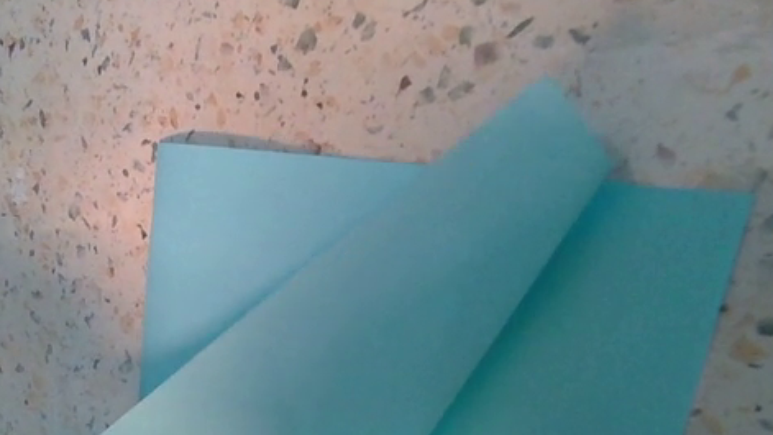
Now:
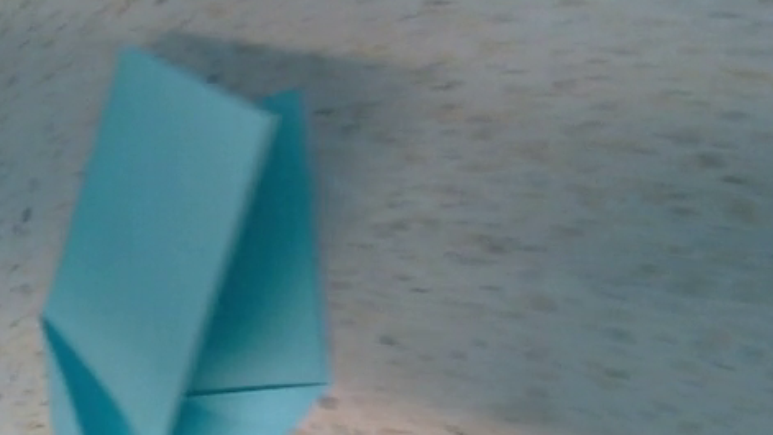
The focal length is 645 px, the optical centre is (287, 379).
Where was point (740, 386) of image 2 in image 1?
out of view
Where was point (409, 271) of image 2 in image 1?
[328, 132]
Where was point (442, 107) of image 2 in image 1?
out of view
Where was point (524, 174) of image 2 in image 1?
out of view
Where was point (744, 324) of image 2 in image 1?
out of view
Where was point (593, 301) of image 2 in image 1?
[717, 148]
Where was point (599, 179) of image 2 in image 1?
out of view
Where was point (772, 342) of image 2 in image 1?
out of view
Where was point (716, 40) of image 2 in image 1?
out of view
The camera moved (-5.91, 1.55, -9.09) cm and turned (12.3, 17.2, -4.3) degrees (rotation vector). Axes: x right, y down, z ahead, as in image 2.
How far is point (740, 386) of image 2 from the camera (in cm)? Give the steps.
Match in image 1: out of view, so can't triangulate
Depth by eye ≈ 16.4 cm
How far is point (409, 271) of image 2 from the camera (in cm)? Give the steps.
Match in image 1: (328, 132)
Lens distortion: small
Corrected for the turn = (328, 132) rotated by (-12.3, -17.2, 4.3) degrees = (147, 274)
Disparity in x = 147 - 409 = -262 px
Pixels from centre = 147 - 287 = -140 px
Depth = (focal length * move right - pixels from centre * move ahead) / disparity = (645 * (-5.91) - (-140) * (-9.09)) / (-262) = (-3811.95 - 1272.6) / (-262) = -5084.55 / (-262) = 19.4 cm
